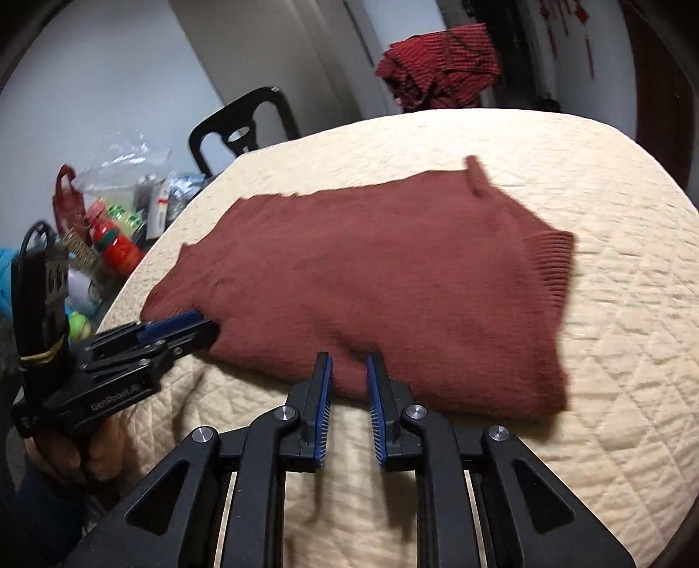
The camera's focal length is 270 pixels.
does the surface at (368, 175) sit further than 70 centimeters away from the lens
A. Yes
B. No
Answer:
B
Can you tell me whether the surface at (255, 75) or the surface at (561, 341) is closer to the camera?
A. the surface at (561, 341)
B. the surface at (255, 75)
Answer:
A
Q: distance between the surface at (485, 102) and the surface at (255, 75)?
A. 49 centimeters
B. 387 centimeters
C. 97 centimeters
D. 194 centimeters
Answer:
C
